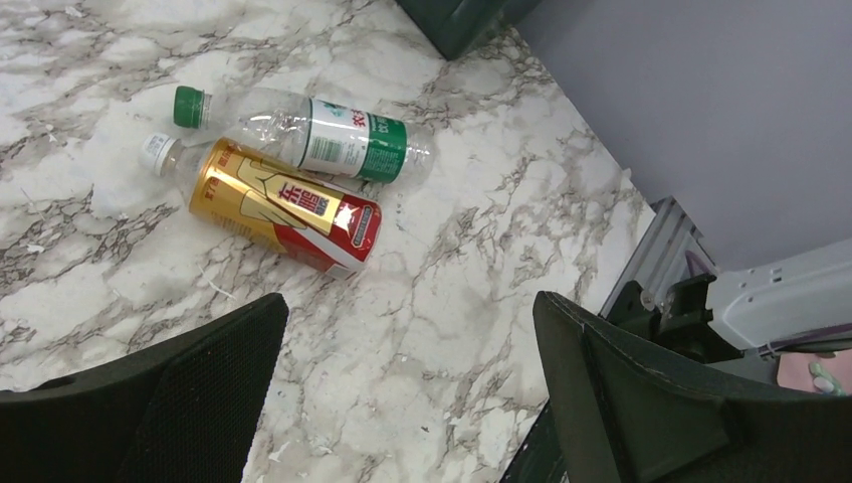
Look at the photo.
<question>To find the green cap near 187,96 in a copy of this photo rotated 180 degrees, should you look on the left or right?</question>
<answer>right</answer>
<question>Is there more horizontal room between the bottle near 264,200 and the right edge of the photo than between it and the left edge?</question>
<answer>yes</answer>
